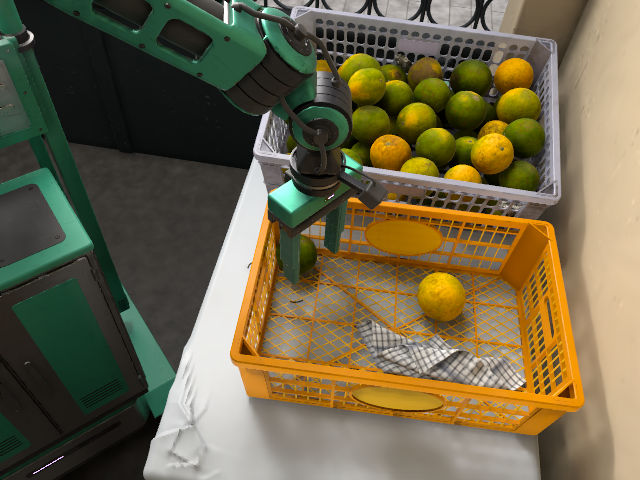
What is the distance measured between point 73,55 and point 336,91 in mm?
1524

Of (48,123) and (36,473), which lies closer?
(48,123)

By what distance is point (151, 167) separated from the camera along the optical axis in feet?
6.876

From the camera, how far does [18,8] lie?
1.743 metres

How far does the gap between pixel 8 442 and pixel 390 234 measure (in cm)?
84.7

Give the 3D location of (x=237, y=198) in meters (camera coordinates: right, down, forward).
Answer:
(-0.289, -0.146, 2.020)

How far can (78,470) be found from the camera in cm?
142.0

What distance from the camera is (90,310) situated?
995 millimetres

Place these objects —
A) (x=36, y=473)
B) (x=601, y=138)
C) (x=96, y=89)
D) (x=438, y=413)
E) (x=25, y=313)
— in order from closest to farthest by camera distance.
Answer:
1. (x=438, y=413)
2. (x=601, y=138)
3. (x=25, y=313)
4. (x=36, y=473)
5. (x=96, y=89)

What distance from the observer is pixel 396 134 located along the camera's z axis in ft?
3.317

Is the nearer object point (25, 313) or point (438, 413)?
point (438, 413)

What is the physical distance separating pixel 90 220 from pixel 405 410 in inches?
30.34

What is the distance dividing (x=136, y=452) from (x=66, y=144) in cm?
82.6

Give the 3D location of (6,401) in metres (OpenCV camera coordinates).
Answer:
(-0.560, 0.288, 1.028)

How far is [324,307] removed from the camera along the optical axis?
2.893ft

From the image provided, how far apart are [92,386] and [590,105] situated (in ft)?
3.444

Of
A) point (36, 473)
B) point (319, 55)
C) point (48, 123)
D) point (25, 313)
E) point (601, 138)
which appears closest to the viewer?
point (601, 138)

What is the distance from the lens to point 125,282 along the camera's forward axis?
1.776 meters

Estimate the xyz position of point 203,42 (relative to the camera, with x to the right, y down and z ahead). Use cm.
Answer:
(-11.0, -18.6, 54.3)

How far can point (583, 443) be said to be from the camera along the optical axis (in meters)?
0.745

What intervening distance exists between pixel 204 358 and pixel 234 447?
136 millimetres

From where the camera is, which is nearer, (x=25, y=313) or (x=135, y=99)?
(x=25, y=313)

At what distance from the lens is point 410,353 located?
2.670 ft
